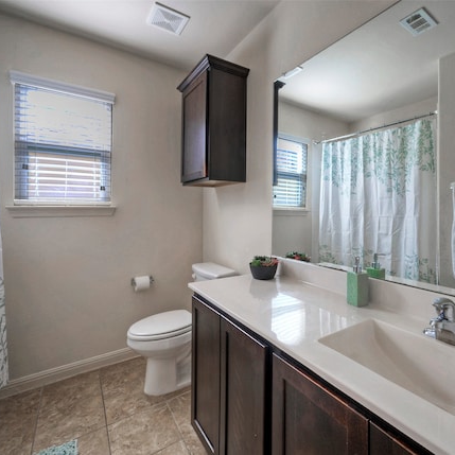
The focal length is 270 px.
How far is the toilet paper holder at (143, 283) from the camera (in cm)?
224.2
